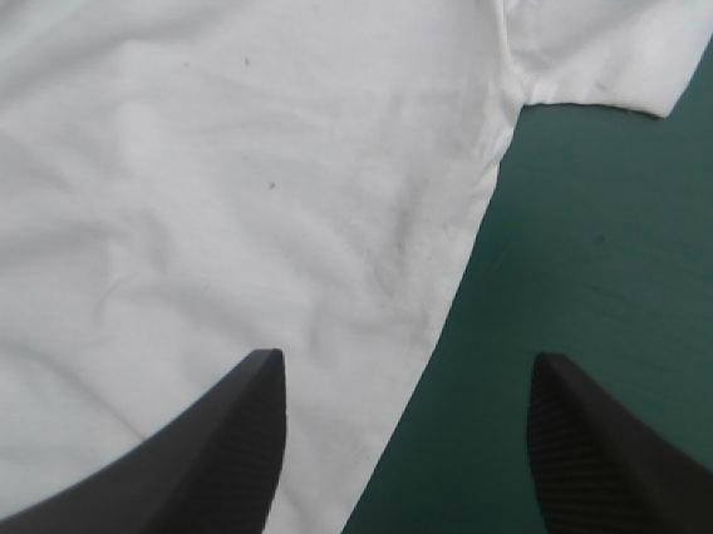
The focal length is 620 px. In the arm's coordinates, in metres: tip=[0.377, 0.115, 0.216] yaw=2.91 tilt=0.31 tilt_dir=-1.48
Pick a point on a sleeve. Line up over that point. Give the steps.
Sleeve: at (611, 33)
Going straight down, the gripper lands at: (435, 290)
Gap right in the image ≈ 0.067 m
Gap up in the image ≈ 0.105 m
Image right, in the arm's axes = (cos(yaw), sin(yaw)) = (cos(2.91), sin(2.91)) = (-0.973, 0.230)
Image up, in the arm's axes = (-sin(yaw), cos(yaw)) = (-0.230, -0.973)
Move = gap right × image right + gap up × image up = 0.067 × (-0.973, 0.230) + 0.105 × (-0.230, -0.973) = (-0.089, -0.087) m
New position = tip + move = (0.377, 0.115) + (-0.089, -0.087) = (0.288, 0.028) m
Length of the move = √((-0.089)² + (-0.087)²) = 0.124 m
Lined up to begin with (within 0.02 m)? 0.124 ≥ 0.02, so no
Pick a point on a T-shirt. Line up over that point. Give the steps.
T-shirt: at (252, 149)
Going straight down, the gripper lands at: (435, 290)
Gap right in the image ≈ -0.077 m
Gap up in the image ≈ 0.057 m
Image right, in the arm's axes = (cos(yaw), sin(yaw)) = (cos(2.91), sin(2.91)) = (-0.973, 0.230)
Image up, in the arm's axes = (-sin(yaw), cos(yaw)) = (-0.230, -0.973)
Move = gap right × image right + gap up × image up = -0.077 × (-0.973, 0.230) + 0.057 × (-0.230, -0.973) = (0.062, -0.073) m
New position = tip + move = (0.377, 0.115) + (0.062, -0.073) = (0.439, 0.042) m
Length of the move = √(0.062² + (-0.073)²) = 0.096 m
Lined up to begin with (within 0.02 m)? 0.096 ≥ 0.02, so no
